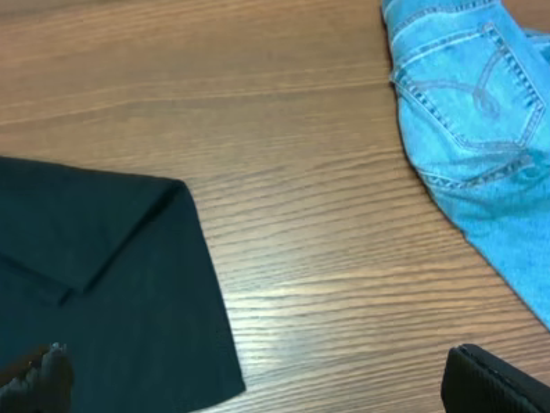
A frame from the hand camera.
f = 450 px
[request] Estimate depth: point <302, 64>.
(A) 74 cm
(B) 36 cm
(C) 25 cm
(D) 51 cm
[reply] D
[request] Tell me the distance from the camera to point <532, 35>.
(A) 52 cm
(B) 36 cm
[reply] A
[request] Depth reading at point <405, 6>?
(A) 50 cm
(B) 34 cm
(C) 72 cm
(D) 105 cm
[reply] A
[request] Checking: how far is point <330, 106> from my camera right now?
(A) 49 cm
(B) 29 cm
(C) 17 cm
(D) 10 cm
[reply] A
[request] Order point <14, 147> and point <333, 406> by distance to the camera: which is closest?
(A) point <333, 406>
(B) point <14, 147>
[reply] A
[request] What's the distance to point <31, 262> from the camera position?
(A) 41 cm
(B) 14 cm
(C) 24 cm
(D) 8 cm
[reply] A
